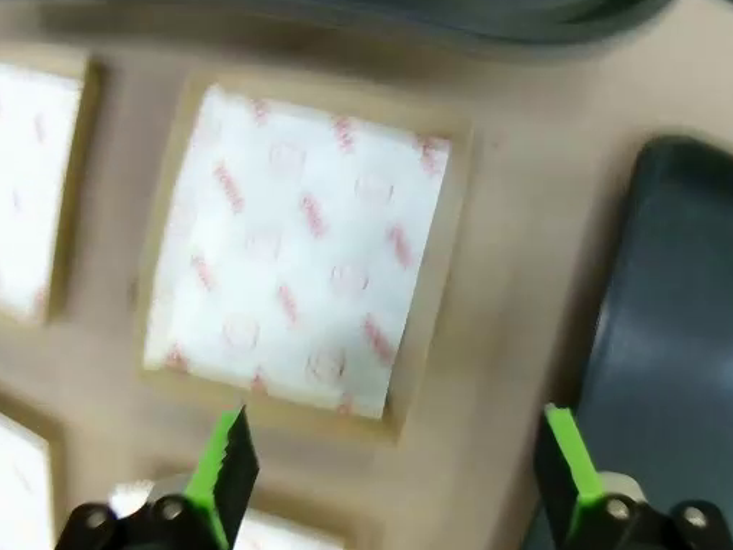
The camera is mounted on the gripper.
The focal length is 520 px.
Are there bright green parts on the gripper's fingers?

Yes, on both fingers

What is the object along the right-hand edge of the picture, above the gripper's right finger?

A dark plastic tray

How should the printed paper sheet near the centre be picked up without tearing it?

Pinch one edge gently and lift slowly

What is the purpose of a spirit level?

A spirit level shows whether a surface is perfectly horizontal or vertical.

Distance of the spot at column 177, row 223 from the lens? Reply in plain English.

The camera is 25.4cm from the spot at column 177, row 223.

the depth at the spot at column 569, row 231? Reply in plain English.

24.3cm.

Find the depth of the liner @ column 300, row 245. Reply in plain English.

Somewhere near 25.1cm.

Depth to the spot at column 151, row 290, please. Reply in plain English.

25.5cm, roughly.

